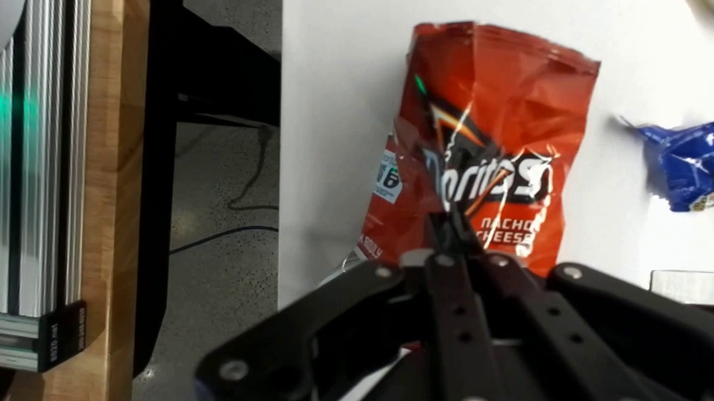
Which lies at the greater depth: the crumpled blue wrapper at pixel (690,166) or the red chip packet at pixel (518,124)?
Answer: the crumpled blue wrapper
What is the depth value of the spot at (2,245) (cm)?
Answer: 29.4 centimetres
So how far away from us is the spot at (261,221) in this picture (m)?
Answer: 1.208 metres
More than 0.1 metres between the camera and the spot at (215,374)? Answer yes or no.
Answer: no
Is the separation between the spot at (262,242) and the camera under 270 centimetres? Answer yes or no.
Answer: yes
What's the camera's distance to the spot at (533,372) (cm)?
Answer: 8.7 centimetres
